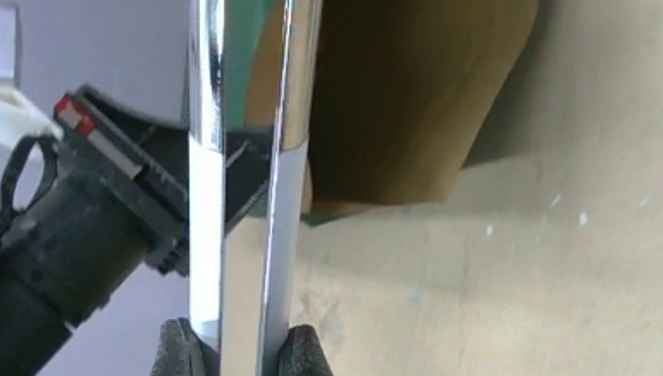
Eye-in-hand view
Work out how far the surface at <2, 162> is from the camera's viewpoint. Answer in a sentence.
The surface at <2, 162> is at a depth of 0.737 meters.
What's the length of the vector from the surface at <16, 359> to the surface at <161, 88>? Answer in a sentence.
The Euclidean distance from the surface at <16, 359> to the surface at <161, 88> measures 0.557 meters.
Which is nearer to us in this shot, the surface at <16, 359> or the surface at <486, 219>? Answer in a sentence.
In this photo, of the surface at <16, 359> and the surface at <486, 219>, the one closer to the camera is the surface at <16, 359>.
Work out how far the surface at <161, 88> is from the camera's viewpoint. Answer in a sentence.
The camera is separated from the surface at <161, 88> by 0.835 meters.
